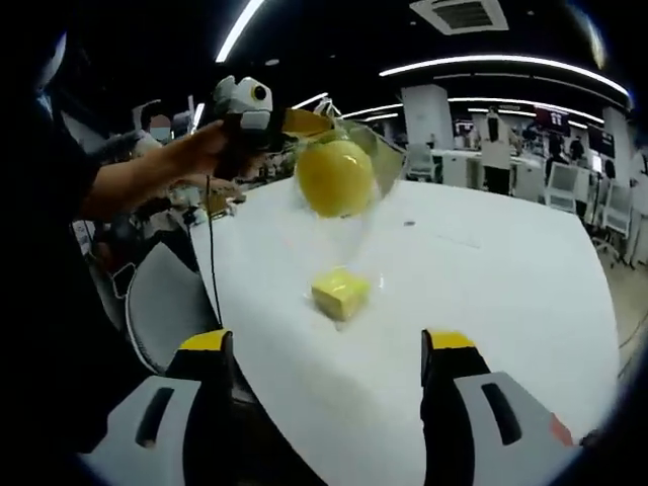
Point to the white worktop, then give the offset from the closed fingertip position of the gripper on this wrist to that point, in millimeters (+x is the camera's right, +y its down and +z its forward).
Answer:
(486, 304), offset (273, 57, 159)

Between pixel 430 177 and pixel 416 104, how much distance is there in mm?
2912

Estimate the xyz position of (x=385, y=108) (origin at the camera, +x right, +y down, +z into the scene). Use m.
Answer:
(1.609, -3.559, 4.824)

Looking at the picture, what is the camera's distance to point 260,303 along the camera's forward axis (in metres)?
0.419

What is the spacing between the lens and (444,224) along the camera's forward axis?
0.600 meters

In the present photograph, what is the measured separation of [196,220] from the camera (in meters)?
1.141

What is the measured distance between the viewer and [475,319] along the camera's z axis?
0.269 metres

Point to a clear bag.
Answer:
(370,152)

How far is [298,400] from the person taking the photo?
0.218 meters

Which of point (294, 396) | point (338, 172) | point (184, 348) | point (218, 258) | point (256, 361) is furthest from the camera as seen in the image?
point (218, 258)

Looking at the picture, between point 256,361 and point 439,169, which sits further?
point 439,169

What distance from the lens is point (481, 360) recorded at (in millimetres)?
64

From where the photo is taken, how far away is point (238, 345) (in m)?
0.317

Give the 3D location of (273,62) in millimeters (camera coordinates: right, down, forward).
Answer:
(-907, -3129, 2694)

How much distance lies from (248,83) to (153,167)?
176 mm

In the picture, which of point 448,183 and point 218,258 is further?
point 448,183

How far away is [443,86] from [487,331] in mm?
6419

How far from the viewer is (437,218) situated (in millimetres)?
648

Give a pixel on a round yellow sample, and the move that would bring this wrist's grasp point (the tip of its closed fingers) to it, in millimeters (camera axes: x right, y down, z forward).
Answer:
(334, 177), offset (-3, -111, 55)

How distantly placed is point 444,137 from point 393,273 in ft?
18.085
